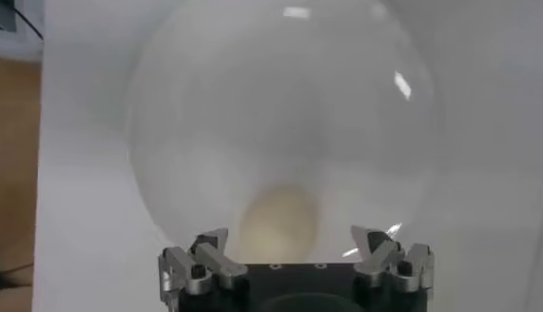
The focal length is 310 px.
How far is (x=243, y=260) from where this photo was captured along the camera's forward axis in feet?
1.101

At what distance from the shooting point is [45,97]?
298 millimetres

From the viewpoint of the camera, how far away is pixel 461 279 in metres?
0.385

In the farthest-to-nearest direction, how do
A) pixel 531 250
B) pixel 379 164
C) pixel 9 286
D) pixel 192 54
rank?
1. pixel 9 286
2. pixel 531 250
3. pixel 379 164
4. pixel 192 54

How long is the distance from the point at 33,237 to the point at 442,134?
1.210m

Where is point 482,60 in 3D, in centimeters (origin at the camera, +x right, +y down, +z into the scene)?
(24.1, -10.9, 35.3)

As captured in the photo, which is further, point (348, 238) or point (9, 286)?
point (9, 286)

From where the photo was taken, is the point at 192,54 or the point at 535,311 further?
the point at 535,311

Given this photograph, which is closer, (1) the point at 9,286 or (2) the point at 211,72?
(2) the point at 211,72

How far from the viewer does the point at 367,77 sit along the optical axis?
0.330m

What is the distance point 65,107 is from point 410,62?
35.0 centimetres

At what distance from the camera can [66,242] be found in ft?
1.025

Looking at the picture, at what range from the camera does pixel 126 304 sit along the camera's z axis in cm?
32.5

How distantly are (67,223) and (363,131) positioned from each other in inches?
12.56

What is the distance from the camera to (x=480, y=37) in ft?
1.148

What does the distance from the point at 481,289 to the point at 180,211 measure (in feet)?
1.276

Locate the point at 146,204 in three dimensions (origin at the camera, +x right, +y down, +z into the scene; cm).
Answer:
(-12.5, 4.9, 31.4)

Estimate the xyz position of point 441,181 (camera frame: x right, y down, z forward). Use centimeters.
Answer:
(20.0, 3.0, 36.2)

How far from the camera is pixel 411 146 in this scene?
348 mm

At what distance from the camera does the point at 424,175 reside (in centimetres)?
35.5

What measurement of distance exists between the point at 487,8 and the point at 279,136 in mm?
276

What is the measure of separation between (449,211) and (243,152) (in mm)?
256

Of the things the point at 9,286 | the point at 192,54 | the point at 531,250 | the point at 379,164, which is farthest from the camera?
the point at 9,286
